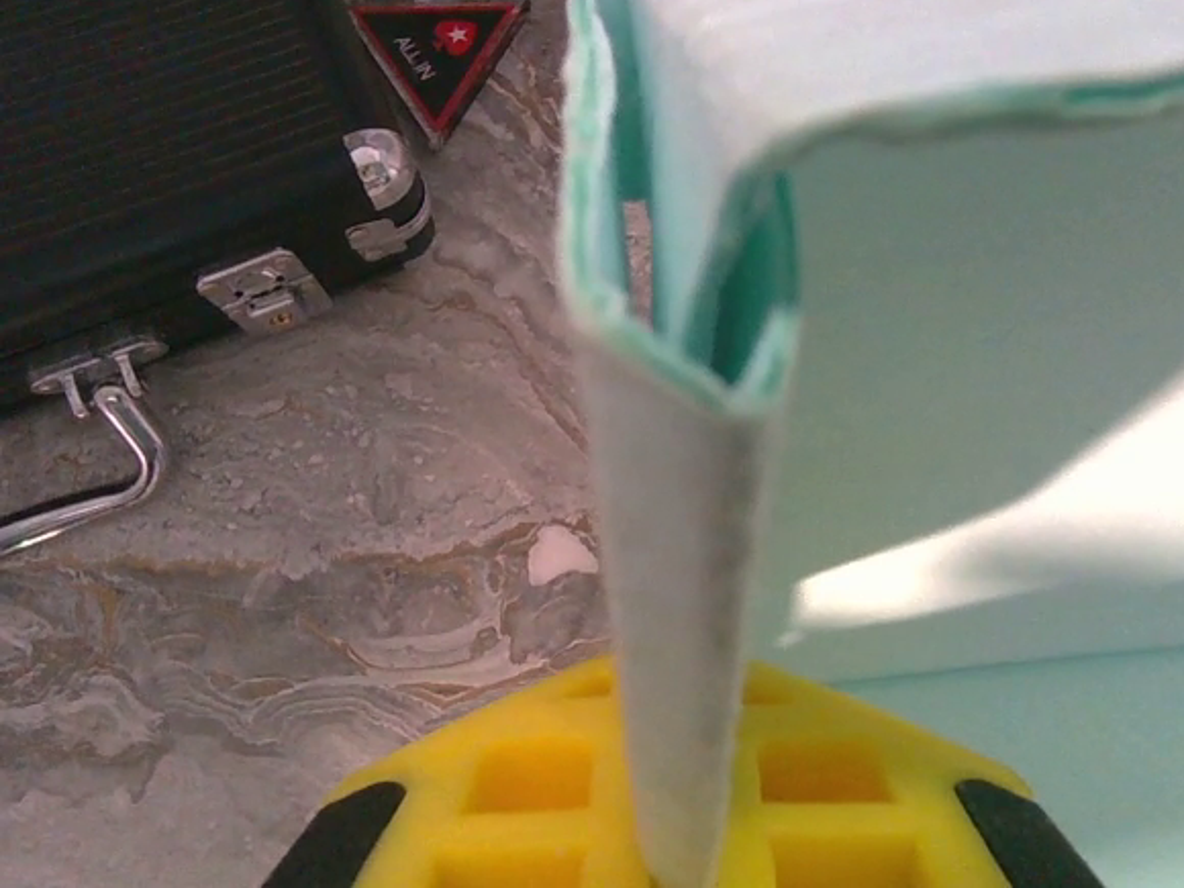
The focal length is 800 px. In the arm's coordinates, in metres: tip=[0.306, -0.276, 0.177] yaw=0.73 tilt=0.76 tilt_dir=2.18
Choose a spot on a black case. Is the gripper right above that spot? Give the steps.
Black case: pixel (188, 86)
Going straight down, the gripper lands at: (615, 672)
Gap right in the picture ≈ -0.119 m
Gap up in the picture ≈ 0.148 m
Picture right, in the arm's axes = (cos(yaw), sin(yaw)) = (cos(0.73), sin(0.73)) = (0.745, 0.667)
Picture up, in the arm's axes = (-sin(yaw), cos(yaw)) = (-0.667, 0.745)
Move = gap right · picture right + gap up · picture up = -0.119 · (0.745, 0.667) + 0.148 · (-0.667, 0.745) = (-0.187, 0.031) m
Target = tip + move = (0.306, -0.276) + (-0.187, 0.031) = (0.119, -0.245) m
Length of the move = √((-0.187)² + 0.031²) = 0.190 m
Lined up (within 0.02 m)? 0.190 ≥ 0.02, so no
